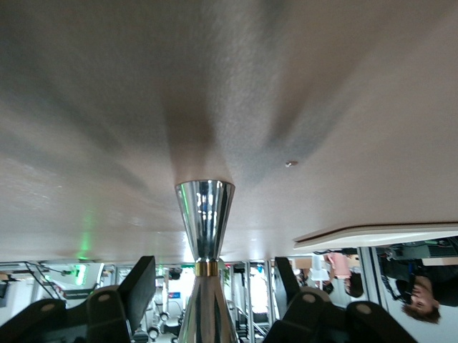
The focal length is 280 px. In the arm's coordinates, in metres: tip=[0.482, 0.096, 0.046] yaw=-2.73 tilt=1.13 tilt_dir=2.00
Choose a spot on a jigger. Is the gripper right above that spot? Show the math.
Jigger: pixel (205, 236)
Spot straight below the gripper: (213, 279)
Offset right in the image: about -0.004 m
Offset up in the image: about -0.002 m
Image right, in the arm's axes = (cos(yaw), sin(yaw)) = (cos(-2.73), sin(-2.73)) = (-0.916, -0.400)
Image up, in the arm's axes = (-sin(yaw), cos(yaw)) = (0.400, -0.916)
Move = offset right * image right + offset up * image up = -0.004 * (-0.916, -0.400) + (-0.002) * (0.400, -0.916) = (0.003, 0.003) m
Target = tip + move = (0.482, 0.096) + (0.003, 0.003) = (0.485, 0.099) m
Length of the move = sqrt(0.003^2 + 0.003^2) = 0.004 m
Lined up (within 0.02 m)? 0.004 < 0.02, so yes
